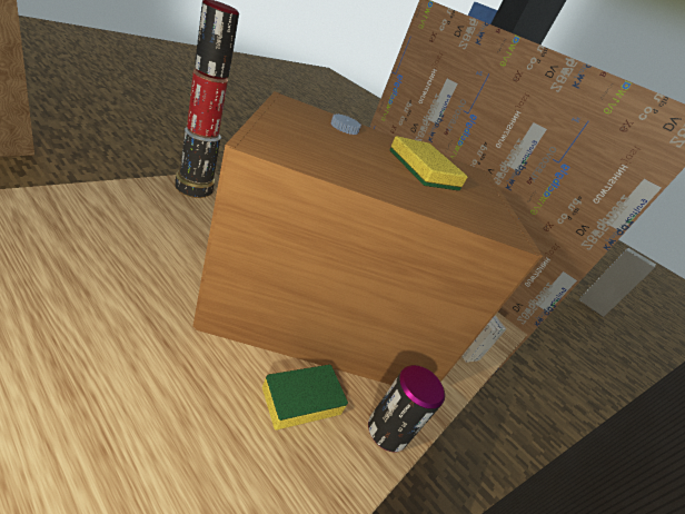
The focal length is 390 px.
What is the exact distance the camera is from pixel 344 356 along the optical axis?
2.049ft

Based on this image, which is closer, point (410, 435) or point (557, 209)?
point (410, 435)

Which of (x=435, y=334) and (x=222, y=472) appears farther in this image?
(x=435, y=334)

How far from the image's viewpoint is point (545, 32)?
6.354 ft

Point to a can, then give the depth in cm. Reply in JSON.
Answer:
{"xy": [406, 407], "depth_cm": 50.5}

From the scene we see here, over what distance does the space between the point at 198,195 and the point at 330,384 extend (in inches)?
21.59

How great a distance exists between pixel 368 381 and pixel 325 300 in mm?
182

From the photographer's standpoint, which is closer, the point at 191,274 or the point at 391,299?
the point at 391,299

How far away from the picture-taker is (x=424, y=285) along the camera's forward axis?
0.533 meters

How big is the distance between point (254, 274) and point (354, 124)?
11.49 inches

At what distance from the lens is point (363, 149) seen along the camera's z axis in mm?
586

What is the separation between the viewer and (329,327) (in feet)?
1.934

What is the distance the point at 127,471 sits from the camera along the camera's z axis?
0.432m

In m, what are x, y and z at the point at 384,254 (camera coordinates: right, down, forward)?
(0.054, -0.004, 0.507)

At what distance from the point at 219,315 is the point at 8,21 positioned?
192.3cm

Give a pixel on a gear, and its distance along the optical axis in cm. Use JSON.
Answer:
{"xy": [345, 124], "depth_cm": 61.3}

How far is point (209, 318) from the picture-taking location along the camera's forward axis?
594 mm

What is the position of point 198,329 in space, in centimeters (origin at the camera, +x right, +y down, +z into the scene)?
(-22.7, 11.4, 60.9)

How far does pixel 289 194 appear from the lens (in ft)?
1.528
